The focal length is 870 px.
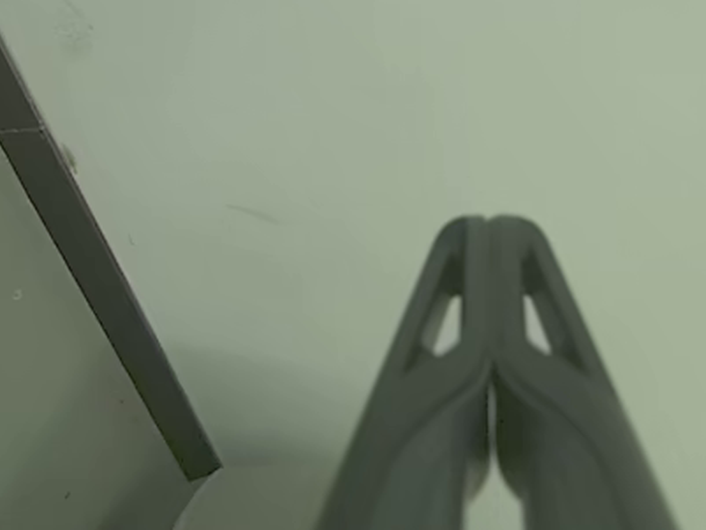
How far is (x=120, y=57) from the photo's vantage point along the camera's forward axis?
64.0 centimetres

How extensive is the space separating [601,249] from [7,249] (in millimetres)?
458

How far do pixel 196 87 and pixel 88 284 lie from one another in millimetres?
240

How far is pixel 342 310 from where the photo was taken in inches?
29.77

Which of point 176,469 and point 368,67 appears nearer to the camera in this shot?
point 368,67

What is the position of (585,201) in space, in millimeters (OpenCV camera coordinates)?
(171, -44, 624)

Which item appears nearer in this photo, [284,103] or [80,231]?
[284,103]

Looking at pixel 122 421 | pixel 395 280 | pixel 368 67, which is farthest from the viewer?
pixel 122 421

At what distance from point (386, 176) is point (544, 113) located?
133mm

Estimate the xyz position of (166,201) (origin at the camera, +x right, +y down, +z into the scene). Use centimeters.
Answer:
(-14.5, -5.1, 72.1)

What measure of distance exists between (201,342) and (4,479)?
0.605 ft

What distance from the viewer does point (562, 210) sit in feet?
2.077

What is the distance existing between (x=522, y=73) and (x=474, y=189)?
0.105 metres

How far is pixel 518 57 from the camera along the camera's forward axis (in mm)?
562

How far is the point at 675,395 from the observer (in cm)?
72.9

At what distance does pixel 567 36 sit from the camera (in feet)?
1.781

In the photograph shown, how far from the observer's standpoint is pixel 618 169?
601 millimetres

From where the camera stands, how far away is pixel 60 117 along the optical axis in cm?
68.9

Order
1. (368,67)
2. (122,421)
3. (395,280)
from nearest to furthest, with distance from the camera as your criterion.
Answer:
(368,67) → (395,280) → (122,421)

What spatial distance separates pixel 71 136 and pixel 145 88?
0.084 metres

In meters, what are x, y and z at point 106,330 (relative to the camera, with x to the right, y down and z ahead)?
(-0.215, 0.055, 0.834)

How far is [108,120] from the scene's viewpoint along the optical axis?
26.79 inches
